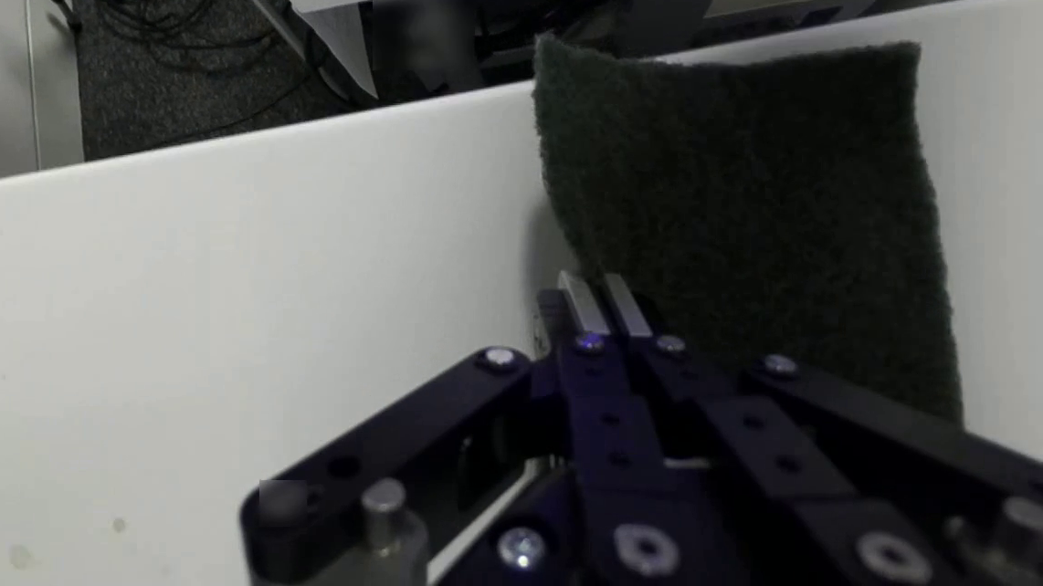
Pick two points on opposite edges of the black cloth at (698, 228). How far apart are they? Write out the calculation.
Actual size ≈ 10.5 cm
Opposite edges: (560, 226), (939, 233)
Size in the image = √((939 − 560)² + (233 − 226)²) = 379 px
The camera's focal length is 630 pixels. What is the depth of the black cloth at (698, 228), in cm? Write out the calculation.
Depth = focal length × actual size ÷ size in the image = 630 × 10.5 ÷ 379 = 17.5 cm
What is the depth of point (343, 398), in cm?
20.5
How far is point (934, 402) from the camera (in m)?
0.169
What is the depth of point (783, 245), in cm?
17.4
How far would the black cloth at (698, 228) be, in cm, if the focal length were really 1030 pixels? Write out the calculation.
Depth = focal length × actual size ÷ size in the image = 1030 × 10.5 ÷ 379 = 28.5 cm
